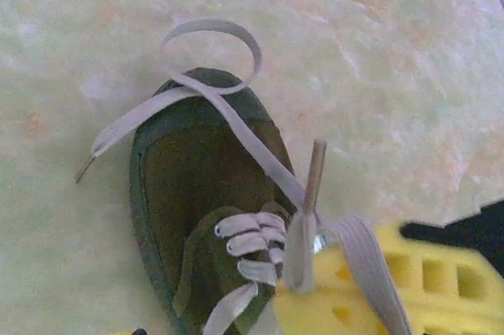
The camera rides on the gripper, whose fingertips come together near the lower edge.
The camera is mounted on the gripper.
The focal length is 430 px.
The TCP must translate sideways to align with the sneaker at (185, 193), by 52 mm left.
The approach depth from the fingertips to the sneaker at (185, 193) is about 125 mm.
